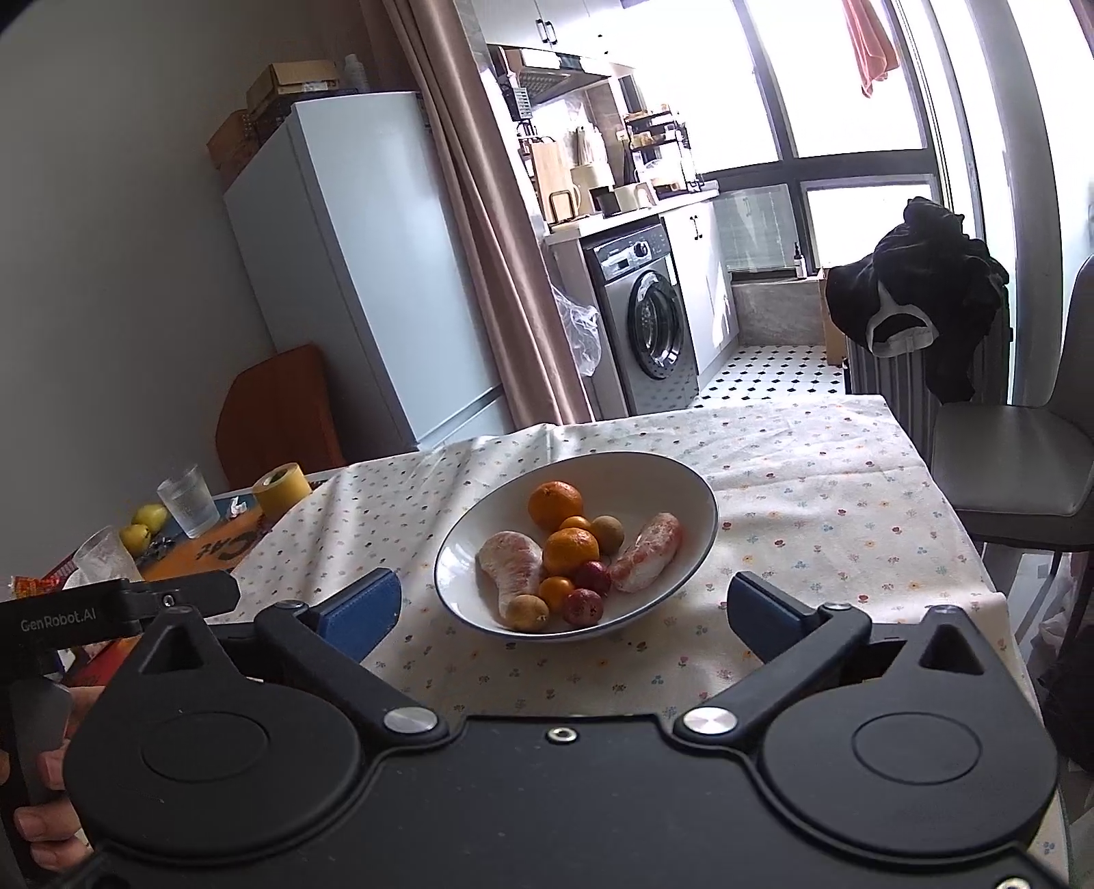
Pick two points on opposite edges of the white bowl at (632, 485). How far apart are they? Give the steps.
Actual size ≈ 20.0 cm
Edges: (438, 591), (716, 505)
Apparent size = √((716 - 438)² + (591 - 505)²) = 291 px
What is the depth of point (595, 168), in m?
1.97
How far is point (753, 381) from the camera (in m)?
2.31
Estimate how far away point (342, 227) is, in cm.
95.6
